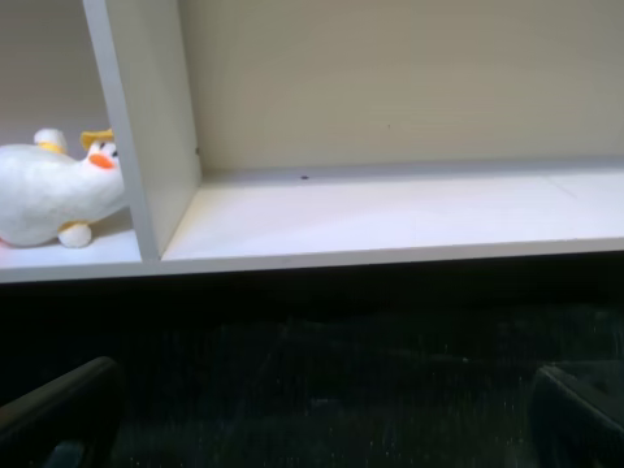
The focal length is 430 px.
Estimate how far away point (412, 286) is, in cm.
43.1
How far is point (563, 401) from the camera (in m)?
0.084
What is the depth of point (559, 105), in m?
0.478
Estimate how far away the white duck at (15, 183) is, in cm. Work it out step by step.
Real size ≈ 7.4 cm
Opposite edges: (14, 144), (19, 244)
Size in the image = √((19 − 14)² + (244 − 144)²) = 100 px
Depth = focal length × real size / size in the image = 430 × 7.4 / 100 = 31.8 cm
